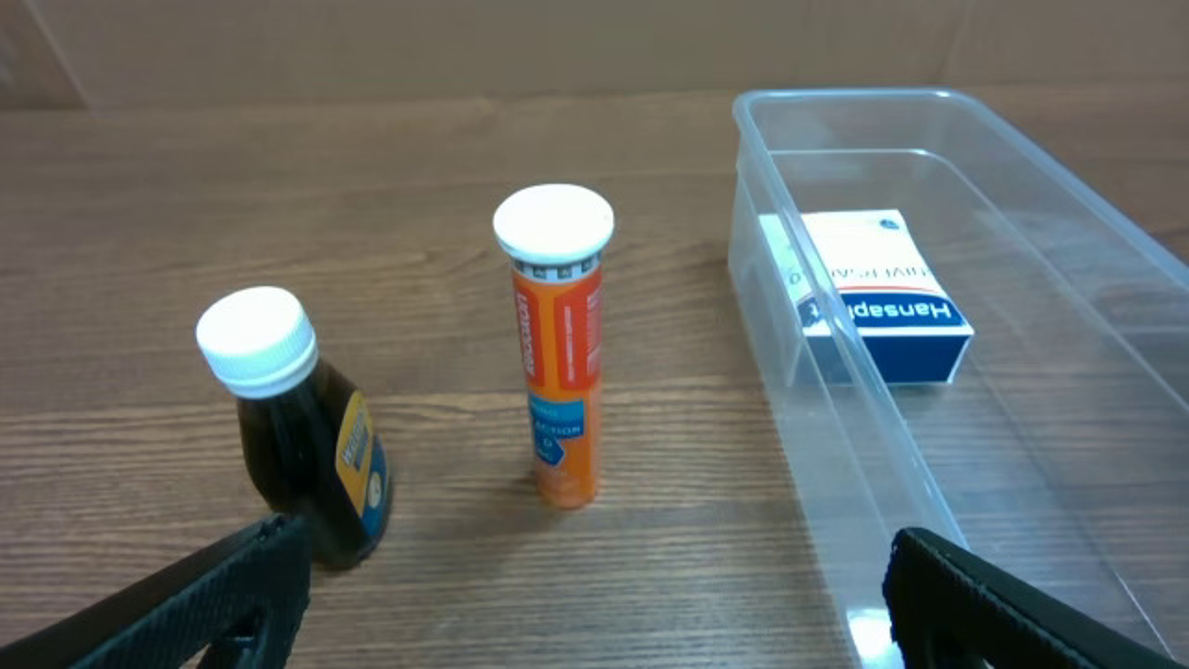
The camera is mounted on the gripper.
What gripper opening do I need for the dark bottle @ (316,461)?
1.7 in
